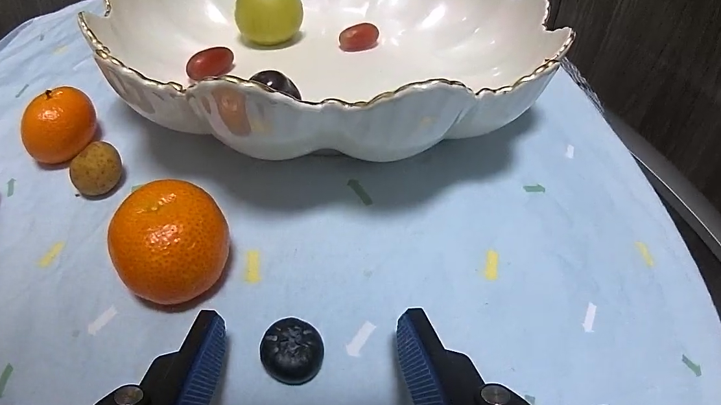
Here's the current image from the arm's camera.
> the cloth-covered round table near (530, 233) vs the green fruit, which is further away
The green fruit.
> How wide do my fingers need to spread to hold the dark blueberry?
21 mm.
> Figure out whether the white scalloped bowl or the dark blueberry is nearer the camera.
The dark blueberry.
